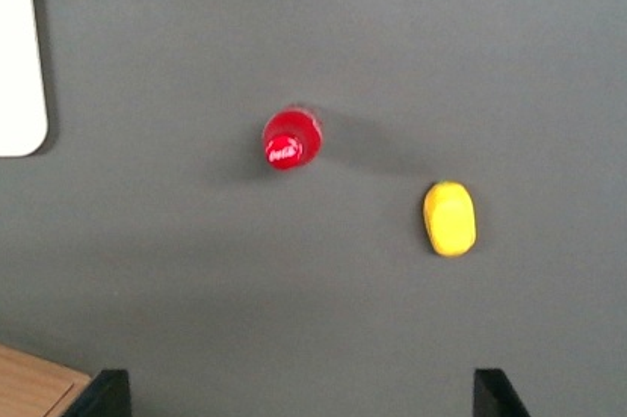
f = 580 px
**I need to center on the bottle. Shift left or right?
A) left
B) right**
A

**Please estimate how far the bottle lies ahead of the gripper tips along its pointing axis.
A) 306 millimeters
B) 155 millimeters**
A

**Is the bottle higher or lower than the gripper's aim point in the wrist camera, and by what distance?
A) down: 51 millimeters
B) up: 51 millimeters**
B

